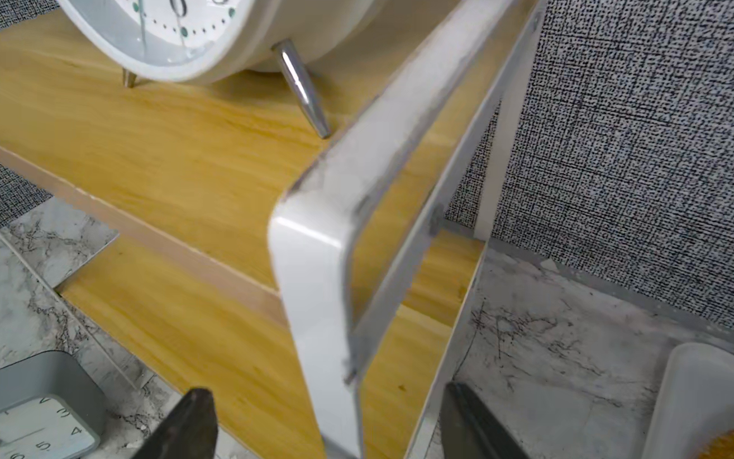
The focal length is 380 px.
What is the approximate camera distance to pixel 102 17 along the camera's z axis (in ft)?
0.32

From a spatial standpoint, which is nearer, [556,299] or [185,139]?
[185,139]

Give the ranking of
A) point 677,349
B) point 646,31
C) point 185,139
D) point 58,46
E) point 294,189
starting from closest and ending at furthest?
point 294,189 < point 185,139 < point 58,46 < point 646,31 < point 677,349

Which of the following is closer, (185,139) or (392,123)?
(392,123)

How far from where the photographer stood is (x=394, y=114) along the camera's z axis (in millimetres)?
63

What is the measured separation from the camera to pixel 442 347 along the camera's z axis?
0.25 metres

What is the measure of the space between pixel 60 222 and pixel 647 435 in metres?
0.82

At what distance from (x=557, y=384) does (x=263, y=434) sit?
305 mm

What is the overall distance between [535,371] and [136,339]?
0.37m

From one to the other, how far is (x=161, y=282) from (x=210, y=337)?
72mm

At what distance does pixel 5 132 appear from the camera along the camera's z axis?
0.12 metres

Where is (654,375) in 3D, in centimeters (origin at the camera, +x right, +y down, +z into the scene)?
(27.3, 12.8, 40.6)

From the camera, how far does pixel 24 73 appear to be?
151mm

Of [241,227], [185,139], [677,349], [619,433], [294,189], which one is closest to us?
[294,189]

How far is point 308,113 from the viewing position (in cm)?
10.2

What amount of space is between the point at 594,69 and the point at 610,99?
0.110 feet

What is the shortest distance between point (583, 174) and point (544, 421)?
0.790 ft

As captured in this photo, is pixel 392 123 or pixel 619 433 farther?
pixel 619 433

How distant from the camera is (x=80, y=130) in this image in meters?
0.11

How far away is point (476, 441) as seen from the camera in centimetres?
8.2

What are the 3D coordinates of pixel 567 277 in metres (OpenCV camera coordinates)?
(0.239, 0.052, 0.492)

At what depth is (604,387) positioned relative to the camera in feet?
1.31

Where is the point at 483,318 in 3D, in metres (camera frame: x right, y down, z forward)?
(0.128, 0.092, 0.451)
